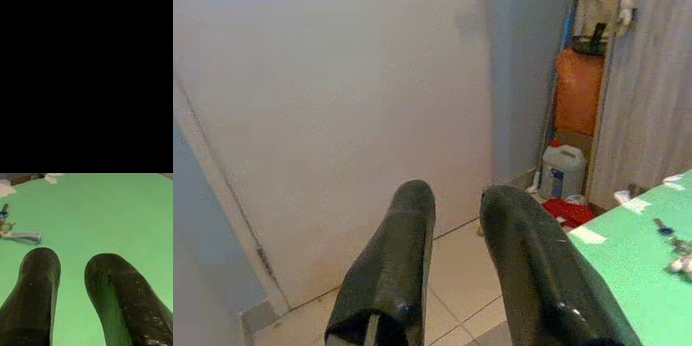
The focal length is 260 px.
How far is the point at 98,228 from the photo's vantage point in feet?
1.48

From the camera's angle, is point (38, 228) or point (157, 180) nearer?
point (38, 228)

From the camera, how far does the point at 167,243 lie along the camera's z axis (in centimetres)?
44.9

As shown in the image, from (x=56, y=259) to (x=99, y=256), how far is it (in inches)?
0.69

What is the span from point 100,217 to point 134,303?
0.42 metres

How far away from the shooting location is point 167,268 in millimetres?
406

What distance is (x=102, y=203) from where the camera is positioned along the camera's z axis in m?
0.51

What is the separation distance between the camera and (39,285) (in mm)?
70

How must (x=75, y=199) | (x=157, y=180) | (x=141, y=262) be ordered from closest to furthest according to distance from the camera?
1. (x=141, y=262)
2. (x=75, y=199)
3. (x=157, y=180)

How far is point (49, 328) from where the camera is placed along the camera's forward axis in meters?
0.06

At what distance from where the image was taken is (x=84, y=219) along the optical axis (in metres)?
0.46

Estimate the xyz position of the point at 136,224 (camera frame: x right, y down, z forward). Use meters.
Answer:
(0.091, -0.065, 0.475)

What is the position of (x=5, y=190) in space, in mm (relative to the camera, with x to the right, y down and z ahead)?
(-168, -142, 503)

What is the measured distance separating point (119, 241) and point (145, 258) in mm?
51

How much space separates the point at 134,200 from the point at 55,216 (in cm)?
17.9

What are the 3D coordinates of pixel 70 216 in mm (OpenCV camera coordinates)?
(-29, -79, 464)

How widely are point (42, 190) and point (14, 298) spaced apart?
1.578ft

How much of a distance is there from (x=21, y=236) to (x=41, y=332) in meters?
0.36

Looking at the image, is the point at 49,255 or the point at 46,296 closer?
the point at 46,296

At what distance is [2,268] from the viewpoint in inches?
13.99

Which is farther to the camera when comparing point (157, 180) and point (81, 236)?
point (157, 180)

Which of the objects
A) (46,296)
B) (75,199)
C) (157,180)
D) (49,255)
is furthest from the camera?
(157,180)

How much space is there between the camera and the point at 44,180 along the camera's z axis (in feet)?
1.81
